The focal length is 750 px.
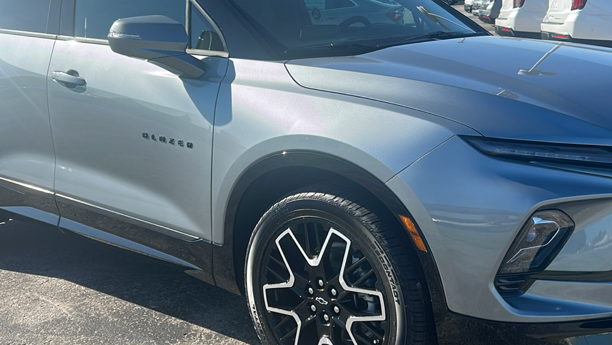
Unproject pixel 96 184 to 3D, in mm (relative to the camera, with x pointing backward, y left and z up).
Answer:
(-3449, 954, -52)

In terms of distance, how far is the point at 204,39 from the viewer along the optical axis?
10.2 feet

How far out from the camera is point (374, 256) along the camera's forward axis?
246 centimetres

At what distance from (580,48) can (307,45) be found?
121 cm

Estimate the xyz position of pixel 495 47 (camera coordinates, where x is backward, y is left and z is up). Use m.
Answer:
(-3.19, -0.81, 0.53)

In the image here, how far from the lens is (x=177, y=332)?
11.1 ft

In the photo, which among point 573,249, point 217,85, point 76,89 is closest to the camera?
point 573,249

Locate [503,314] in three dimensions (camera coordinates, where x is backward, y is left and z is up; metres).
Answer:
(-2.26, -0.60, -0.43)

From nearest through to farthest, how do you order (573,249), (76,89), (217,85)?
(573,249), (217,85), (76,89)

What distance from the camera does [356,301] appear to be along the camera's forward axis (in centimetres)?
259

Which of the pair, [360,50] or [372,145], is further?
[360,50]

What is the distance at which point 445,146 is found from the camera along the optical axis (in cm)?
230

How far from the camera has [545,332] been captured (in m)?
2.25

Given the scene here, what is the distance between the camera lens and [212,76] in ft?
9.77

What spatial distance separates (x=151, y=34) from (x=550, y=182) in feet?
5.31

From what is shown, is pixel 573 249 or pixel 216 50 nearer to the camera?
pixel 573 249

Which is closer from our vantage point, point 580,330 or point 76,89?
point 580,330

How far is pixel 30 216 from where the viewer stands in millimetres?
3908

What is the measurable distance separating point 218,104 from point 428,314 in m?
1.14

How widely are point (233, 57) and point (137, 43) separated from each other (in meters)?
0.38

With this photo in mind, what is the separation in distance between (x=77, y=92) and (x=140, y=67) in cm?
43

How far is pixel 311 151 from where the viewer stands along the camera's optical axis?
2598 mm

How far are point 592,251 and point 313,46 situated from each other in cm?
144
